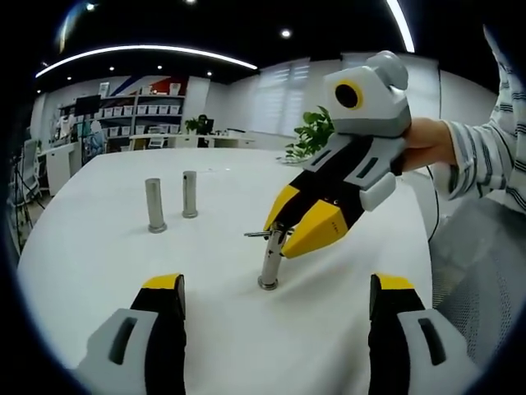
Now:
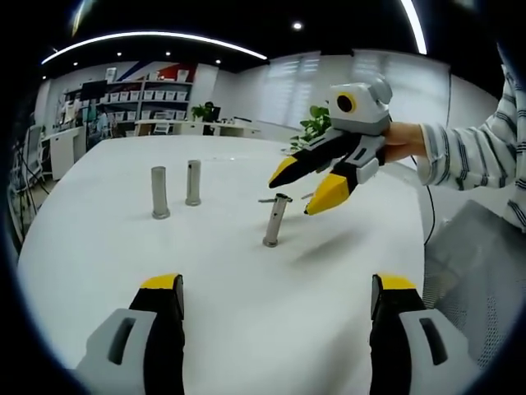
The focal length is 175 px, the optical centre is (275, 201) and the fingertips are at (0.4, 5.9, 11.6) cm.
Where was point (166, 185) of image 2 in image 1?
[161, 198]
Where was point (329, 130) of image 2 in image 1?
[332, 137]
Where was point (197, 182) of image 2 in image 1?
[193, 193]
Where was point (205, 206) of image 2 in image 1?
[203, 218]
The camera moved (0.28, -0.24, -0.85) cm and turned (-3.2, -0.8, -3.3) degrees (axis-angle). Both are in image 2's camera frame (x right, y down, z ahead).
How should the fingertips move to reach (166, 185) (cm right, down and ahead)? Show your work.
Match in image 1: (161, 198)
Lens distortion: too large to triangulate
Estimated depth: about 19.2 cm
Right of the camera: about -14.0 cm
Down from the camera: about -2.0 cm
Offset = (right, down, depth) - fingertips = (-14.0, -2.0, 19.2) - (0.4, 5.9, 11.6) = (-14.4, -7.9, 7.6) cm
If I closed now, would that point be between the fingertips? no
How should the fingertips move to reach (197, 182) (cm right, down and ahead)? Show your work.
Match in image 1: (193, 193)
Lens distortion: small
Without the rotation = (193, 193) rotated by (3.2, 0.8, 3.3) degrees = (196, 179)
Disparity in y = 179 - 182 = -3 px, too small to triangulate
Estimated depth: about 23.5 cm
Right of the camera: about -11.3 cm
Down from the camera: about -2.8 cm
Offset = (right, down, depth) - fingertips = (-11.3, -2.8, 23.5) - (0.4, 5.9, 11.6) = (-11.7, -8.7, 11.9) cm
If I closed now, would that point be between the fingertips? no
